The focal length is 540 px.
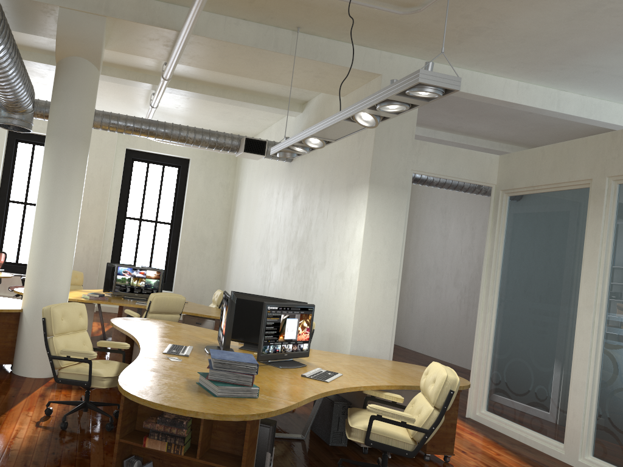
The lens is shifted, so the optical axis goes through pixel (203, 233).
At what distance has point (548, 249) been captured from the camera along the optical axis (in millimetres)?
6166

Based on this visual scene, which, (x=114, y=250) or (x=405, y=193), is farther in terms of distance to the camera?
(x=114, y=250)

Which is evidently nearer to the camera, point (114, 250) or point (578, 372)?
point (578, 372)

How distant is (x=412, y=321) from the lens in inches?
523

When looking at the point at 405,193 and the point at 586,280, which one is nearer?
the point at 586,280

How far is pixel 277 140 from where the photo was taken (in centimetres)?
1047

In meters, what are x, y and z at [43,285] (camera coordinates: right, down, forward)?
(-1.82, 0.59, 6.14)

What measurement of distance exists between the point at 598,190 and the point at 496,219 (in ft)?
4.70

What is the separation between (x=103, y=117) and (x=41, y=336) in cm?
405

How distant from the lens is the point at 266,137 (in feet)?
36.8

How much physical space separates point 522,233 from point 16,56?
20.8ft

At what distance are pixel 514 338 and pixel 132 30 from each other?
19.2ft

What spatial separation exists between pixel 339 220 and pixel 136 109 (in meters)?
5.55

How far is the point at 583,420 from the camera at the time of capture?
17.7ft

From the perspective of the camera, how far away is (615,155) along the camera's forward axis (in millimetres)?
5430

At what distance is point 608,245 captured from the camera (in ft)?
17.8

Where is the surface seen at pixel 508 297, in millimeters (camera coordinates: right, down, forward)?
(3760, 783, 6646)

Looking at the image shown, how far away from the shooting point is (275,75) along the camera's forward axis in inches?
284

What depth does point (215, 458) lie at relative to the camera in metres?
3.35

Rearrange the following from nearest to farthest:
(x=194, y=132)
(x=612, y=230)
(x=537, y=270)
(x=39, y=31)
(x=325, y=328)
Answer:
1. (x=612, y=230)
2. (x=537, y=270)
3. (x=39, y=31)
4. (x=325, y=328)
5. (x=194, y=132)

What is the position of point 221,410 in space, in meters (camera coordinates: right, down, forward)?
(0.10, 1.03, 3.12)

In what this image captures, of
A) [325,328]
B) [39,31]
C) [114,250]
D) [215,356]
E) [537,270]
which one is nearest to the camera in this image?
[215,356]

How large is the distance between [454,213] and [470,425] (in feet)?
22.5
